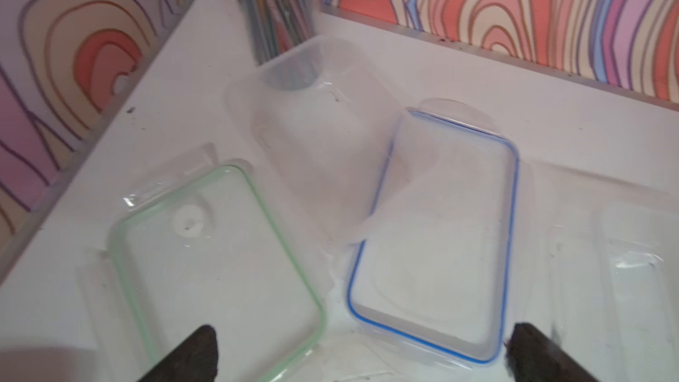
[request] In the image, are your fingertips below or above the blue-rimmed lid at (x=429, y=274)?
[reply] below
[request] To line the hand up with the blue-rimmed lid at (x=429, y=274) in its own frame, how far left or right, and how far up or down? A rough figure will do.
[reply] right: 7 cm, then down: 13 cm
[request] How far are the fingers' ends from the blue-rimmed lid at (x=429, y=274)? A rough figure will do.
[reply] 22 cm
